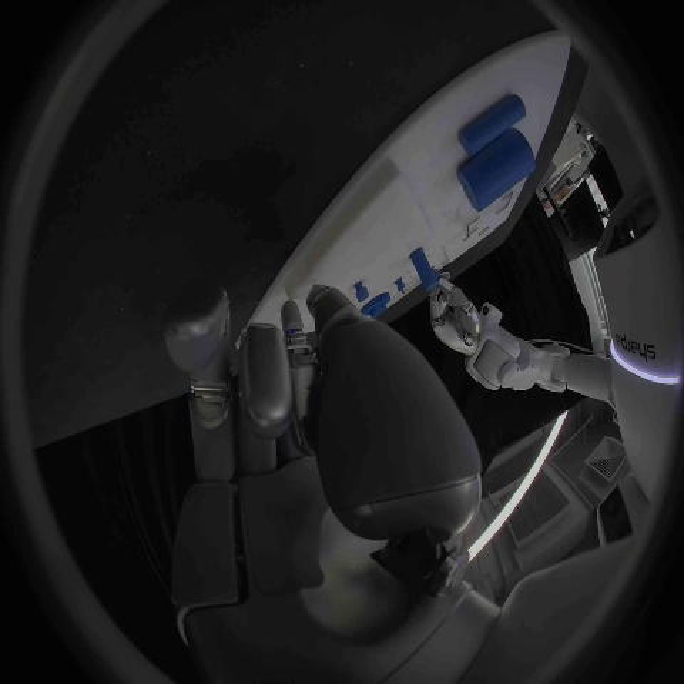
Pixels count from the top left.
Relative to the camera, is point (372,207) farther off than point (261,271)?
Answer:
no
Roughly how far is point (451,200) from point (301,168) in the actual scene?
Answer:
150 millimetres
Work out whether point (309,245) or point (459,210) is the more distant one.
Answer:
point (459,210)
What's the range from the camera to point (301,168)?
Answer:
79 millimetres
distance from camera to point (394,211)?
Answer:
109 millimetres
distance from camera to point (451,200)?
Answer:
149 millimetres
